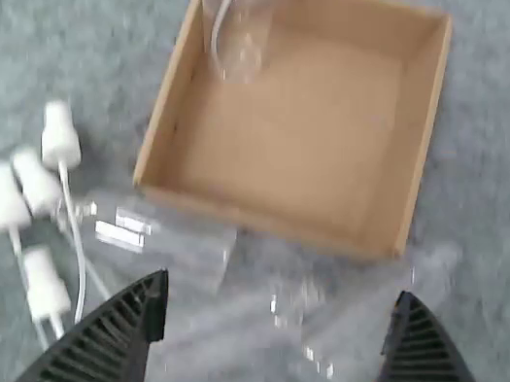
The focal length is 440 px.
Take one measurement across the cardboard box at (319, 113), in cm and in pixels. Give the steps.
Actual size: about 15.9 cm
Edges: (166, 72), (428, 143)
Size in pixels = sqrt((428 - 166)^2 + (143 - 72)^2) = 271 px
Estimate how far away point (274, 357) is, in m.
0.28
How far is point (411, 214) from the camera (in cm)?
24.6
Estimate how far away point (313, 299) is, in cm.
28.1
